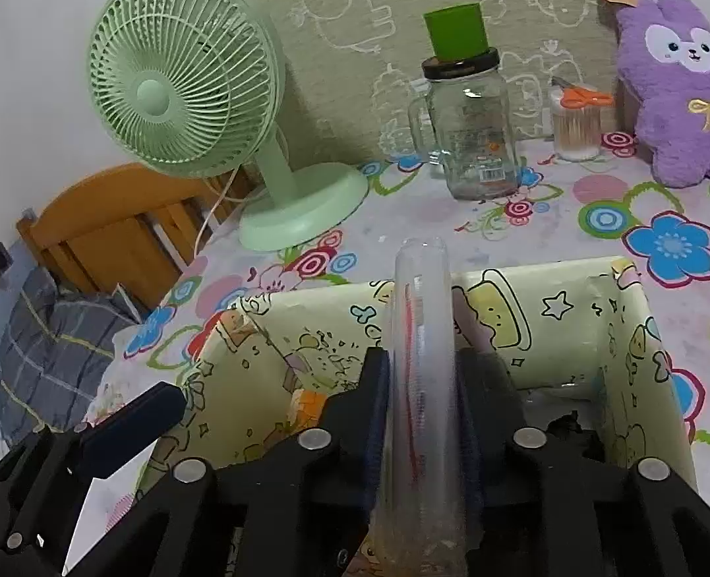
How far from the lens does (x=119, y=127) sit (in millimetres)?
349

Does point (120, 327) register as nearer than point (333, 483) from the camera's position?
No

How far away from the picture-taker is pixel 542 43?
14.33 inches

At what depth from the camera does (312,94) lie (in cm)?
49.9

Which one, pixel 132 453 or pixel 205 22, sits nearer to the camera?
pixel 132 453

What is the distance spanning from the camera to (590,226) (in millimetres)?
293

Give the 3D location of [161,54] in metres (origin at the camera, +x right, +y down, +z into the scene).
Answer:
(-0.170, -0.187, 0.270)

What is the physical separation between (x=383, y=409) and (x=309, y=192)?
1.345 feet

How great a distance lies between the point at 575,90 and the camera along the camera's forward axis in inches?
12.65

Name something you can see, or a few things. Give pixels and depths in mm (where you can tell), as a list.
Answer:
- box [554, 268]: 147 mm
- upright clear plastic zip bag [422, 335]
- purple plush rabbit [685, 96]: 244 mm

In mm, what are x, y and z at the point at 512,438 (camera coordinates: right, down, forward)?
(32, 32, 77)

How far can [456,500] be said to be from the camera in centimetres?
9.5

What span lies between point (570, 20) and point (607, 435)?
16.99 inches

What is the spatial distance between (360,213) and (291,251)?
3.37 inches

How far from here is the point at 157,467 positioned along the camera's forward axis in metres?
0.146

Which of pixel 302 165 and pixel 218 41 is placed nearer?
pixel 218 41

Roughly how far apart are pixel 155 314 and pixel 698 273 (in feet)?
1.741

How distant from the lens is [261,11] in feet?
0.883
